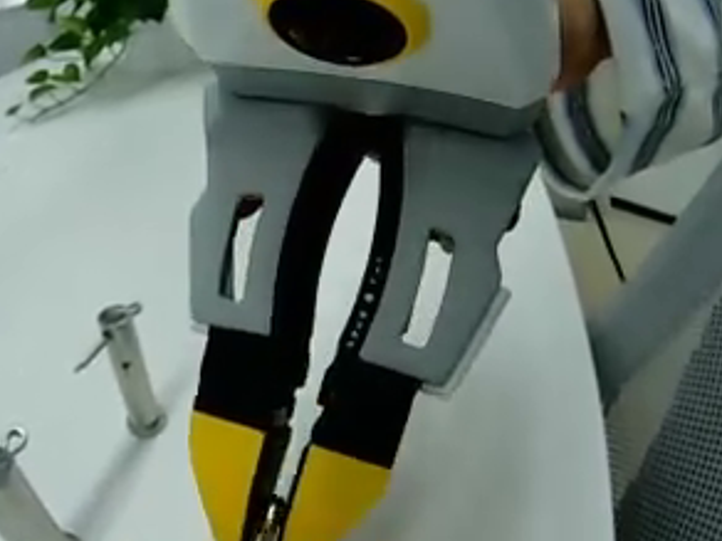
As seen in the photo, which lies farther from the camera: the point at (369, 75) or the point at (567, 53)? point at (567, 53)
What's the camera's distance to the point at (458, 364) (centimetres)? 12.0
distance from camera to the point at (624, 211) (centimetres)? 265.0
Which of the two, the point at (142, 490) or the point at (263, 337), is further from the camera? point at (142, 490)
